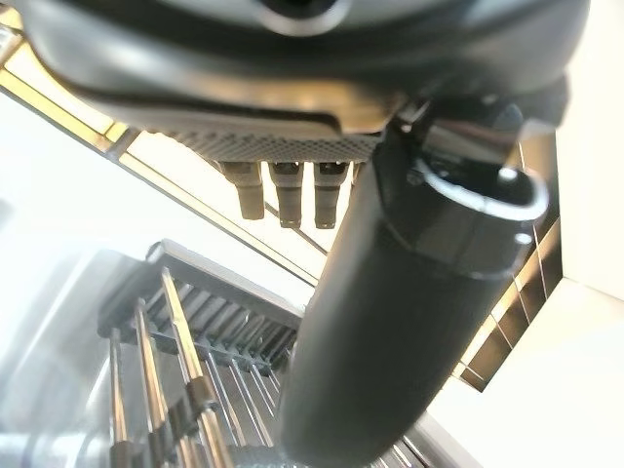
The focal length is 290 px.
Question: Is pixel (310, 324) more than 20 centimetres from where the picture was taken?
Answer: no

Question: How long would a straight line from pixel (310, 324) to pixel (290, 161) be in centimeters?
Answer: 4.3 centimetres

Question: Could you estimate how far pixel (275, 384) is from the camera in centimeters?
Answer: 36.8 centimetres

Question: Quick check: how far is pixel (300, 397) from pixel (365, 296) in centimeters?
Answer: 4.1 centimetres

Question: distance pixel (275, 384) and pixel (413, 354)
Give it in centimeters.
Answer: 34.6 centimetres

Question: For pixel (290, 161) and pixel (574, 46), which is farther from the camera?
Answer: pixel (290, 161)

